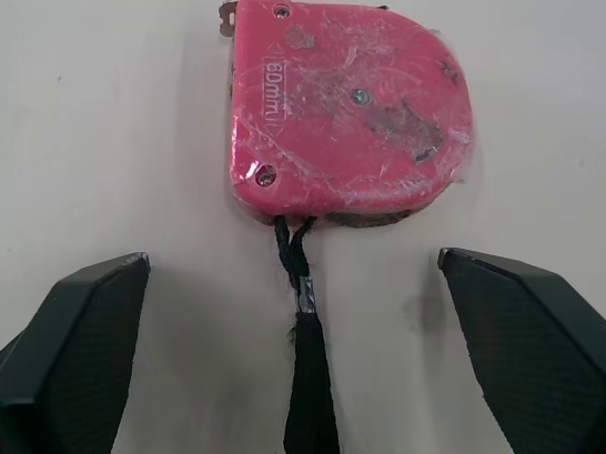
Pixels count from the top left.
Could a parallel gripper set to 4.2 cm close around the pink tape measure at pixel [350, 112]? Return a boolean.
False
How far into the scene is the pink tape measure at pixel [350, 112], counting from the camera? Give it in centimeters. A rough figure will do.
10 cm
